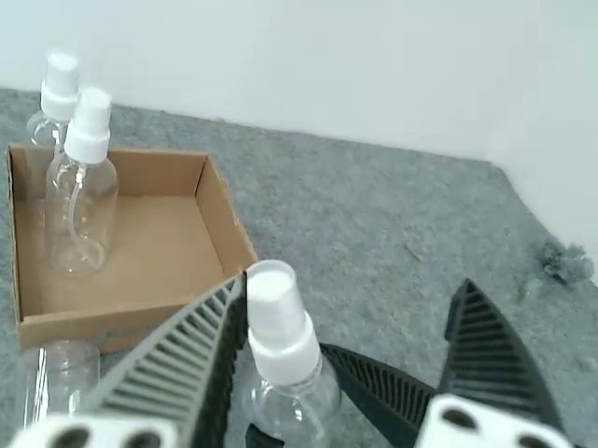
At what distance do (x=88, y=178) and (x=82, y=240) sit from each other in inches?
2.32

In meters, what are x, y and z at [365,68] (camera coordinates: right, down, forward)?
(0.096, -0.223, 0.596)

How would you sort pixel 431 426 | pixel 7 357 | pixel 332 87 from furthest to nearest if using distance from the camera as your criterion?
pixel 332 87, pixel 7 357, pixel 431 426

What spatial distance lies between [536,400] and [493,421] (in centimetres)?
1.3

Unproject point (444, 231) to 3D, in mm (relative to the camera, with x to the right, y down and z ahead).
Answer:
(212, 6, 611)

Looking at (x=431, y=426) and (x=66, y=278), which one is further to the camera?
(x=66, y=278)

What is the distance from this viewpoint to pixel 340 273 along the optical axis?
482 mm

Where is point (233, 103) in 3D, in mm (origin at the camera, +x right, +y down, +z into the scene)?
(-86, -166, 565)

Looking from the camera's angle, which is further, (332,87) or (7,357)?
(332,87)

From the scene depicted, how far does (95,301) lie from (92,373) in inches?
2.97

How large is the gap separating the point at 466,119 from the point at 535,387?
0.739 meters

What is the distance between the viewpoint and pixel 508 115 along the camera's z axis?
2.515 feet

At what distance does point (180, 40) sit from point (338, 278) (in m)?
0.325

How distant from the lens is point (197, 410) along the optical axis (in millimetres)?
80

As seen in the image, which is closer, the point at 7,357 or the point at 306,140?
the point at 7,357

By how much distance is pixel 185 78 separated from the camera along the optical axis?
51.8cm

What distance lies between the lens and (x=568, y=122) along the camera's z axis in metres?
0.775

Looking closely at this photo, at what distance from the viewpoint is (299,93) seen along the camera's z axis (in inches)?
23.39

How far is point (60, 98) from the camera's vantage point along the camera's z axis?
310 mm

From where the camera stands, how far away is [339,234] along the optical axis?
526mm

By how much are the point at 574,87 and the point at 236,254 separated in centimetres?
70.0

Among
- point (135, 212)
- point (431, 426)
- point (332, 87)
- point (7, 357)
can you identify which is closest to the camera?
point (431, 426)

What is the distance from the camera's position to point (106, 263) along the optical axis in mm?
360
